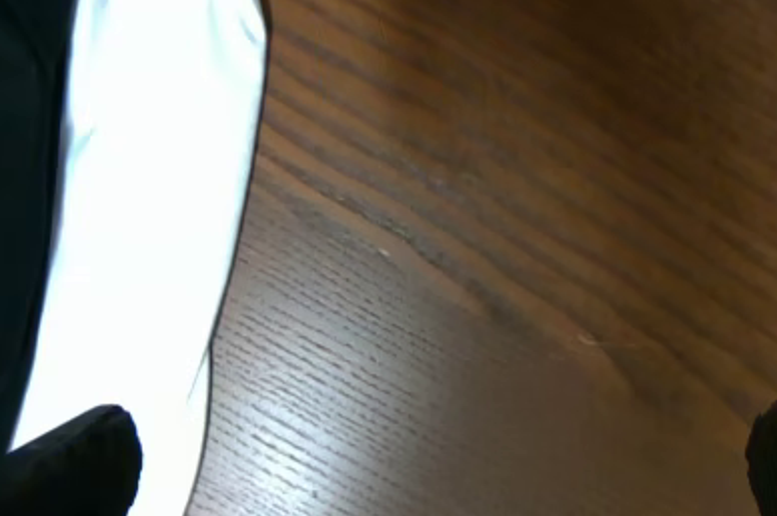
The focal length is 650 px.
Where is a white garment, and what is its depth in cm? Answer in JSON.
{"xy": [169, 27], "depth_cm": 21.0}
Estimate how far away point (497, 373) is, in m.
0.236
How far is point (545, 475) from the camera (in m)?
0.241
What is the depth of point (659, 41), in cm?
22.4
